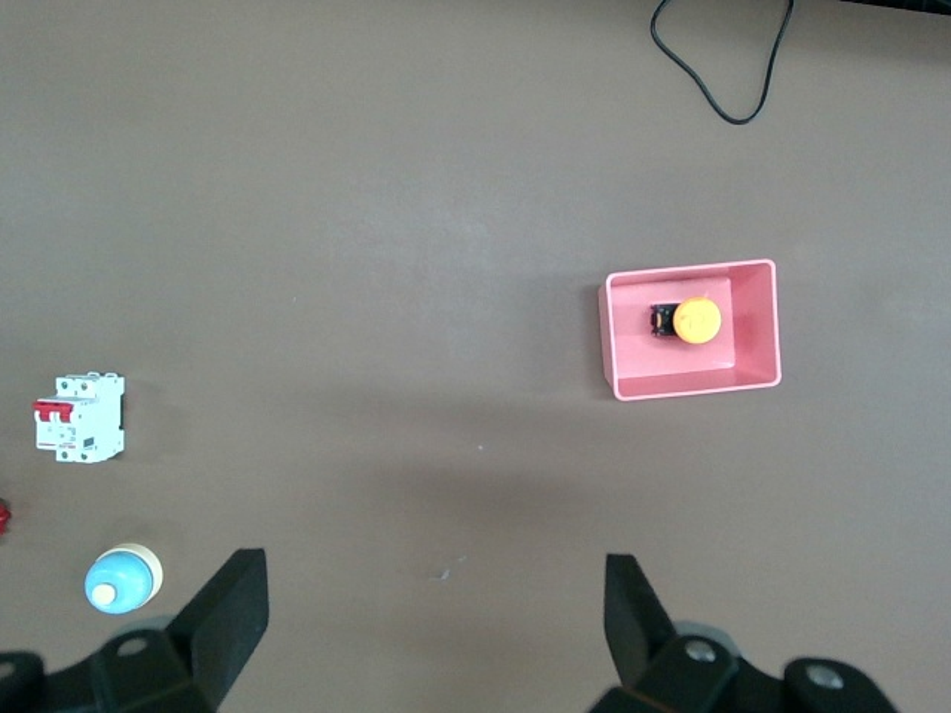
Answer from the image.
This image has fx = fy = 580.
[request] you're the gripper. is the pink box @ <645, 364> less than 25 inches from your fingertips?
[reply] Yes.
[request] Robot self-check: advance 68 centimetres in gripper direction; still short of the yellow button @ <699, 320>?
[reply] No.
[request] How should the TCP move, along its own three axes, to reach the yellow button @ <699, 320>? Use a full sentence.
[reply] Using the gripper's own axes, the move from the fingertips to the yellow button @ <699, 320> is 19.5 centimetres right, 5.5 centimetres up and 31.7 centimetres forward.
